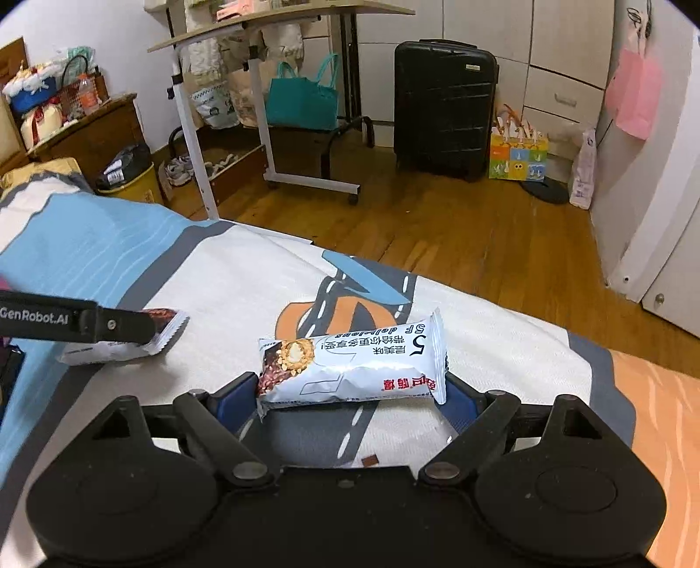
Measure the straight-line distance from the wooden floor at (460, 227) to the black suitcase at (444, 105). About 18.1 in, straight-line.
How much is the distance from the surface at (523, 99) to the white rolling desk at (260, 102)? roughly 40.6 in
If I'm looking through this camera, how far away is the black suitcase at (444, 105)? Close to 37.6 in.
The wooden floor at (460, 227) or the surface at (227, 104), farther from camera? The surface at (227, 104) is more distant.
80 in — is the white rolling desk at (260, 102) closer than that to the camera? Yes.
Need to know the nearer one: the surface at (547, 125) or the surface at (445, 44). Closer: the surface at (445, 44)
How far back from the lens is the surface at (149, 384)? The camera is 6.7 in from the surface at (149, 384).
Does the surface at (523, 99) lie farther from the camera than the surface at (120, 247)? Yes.
